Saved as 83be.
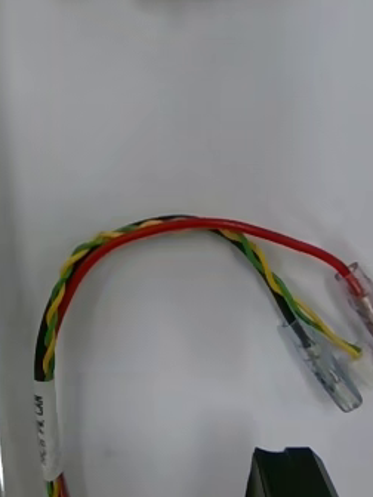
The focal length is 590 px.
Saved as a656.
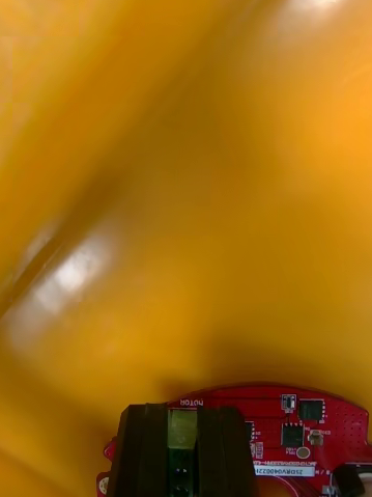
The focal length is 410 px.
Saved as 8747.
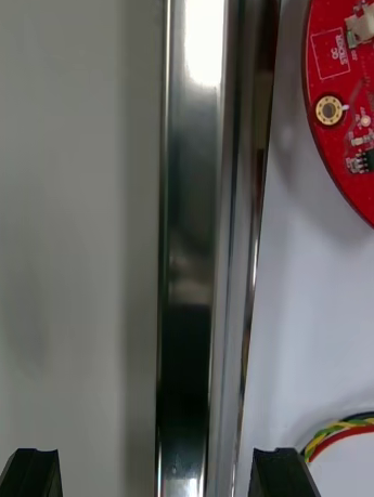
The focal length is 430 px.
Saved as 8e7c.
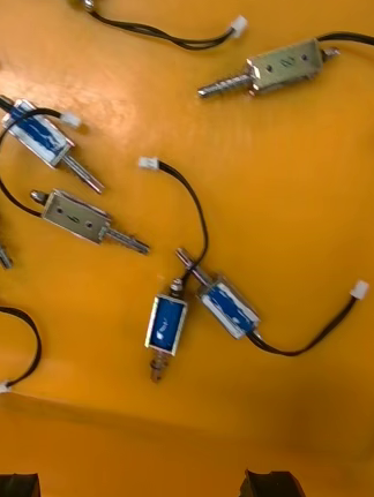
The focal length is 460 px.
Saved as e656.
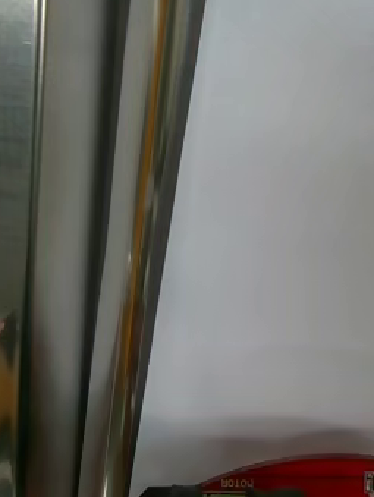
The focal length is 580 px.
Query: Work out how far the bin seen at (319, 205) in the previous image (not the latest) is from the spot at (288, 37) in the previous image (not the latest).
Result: Somewhere around 7.8 centimeters.
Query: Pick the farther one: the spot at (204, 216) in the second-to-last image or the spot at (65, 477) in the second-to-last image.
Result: Looks like the spot at (204, 216) in the second-to-last image.
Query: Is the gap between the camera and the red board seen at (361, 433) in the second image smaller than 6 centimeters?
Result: No
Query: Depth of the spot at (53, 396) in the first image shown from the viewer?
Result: Depth: 12.8 centimeters.
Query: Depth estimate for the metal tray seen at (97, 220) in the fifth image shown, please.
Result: The camera is 9.5 centimeters from the metal tray seen at (97, 220) in the fifth image shown.
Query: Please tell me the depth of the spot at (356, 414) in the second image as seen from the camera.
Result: Roughly 12.1 centimeters.
